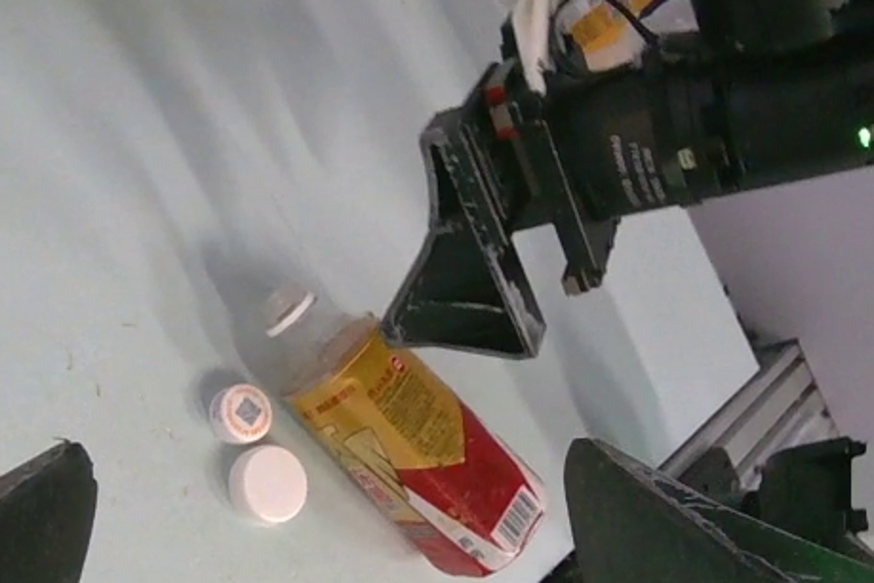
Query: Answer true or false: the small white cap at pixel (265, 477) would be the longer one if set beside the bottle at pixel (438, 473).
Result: False.
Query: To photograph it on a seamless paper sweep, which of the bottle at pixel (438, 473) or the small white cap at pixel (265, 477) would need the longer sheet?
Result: The bottle.
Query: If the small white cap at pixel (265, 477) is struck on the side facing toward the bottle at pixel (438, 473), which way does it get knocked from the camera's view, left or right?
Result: Left.
